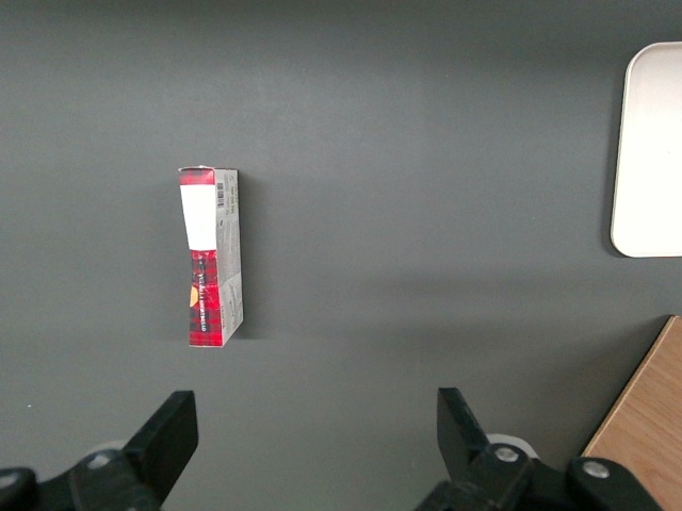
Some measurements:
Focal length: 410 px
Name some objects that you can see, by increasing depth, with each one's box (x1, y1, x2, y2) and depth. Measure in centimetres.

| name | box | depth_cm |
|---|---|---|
| red and white box | [180, 166, 243, 347] | 44.3 |
| brown wooden board | [583, 316, 682, 510] | 52.9 |
| white plastic tray | [612, 43, 682, 258] | 53.8 |

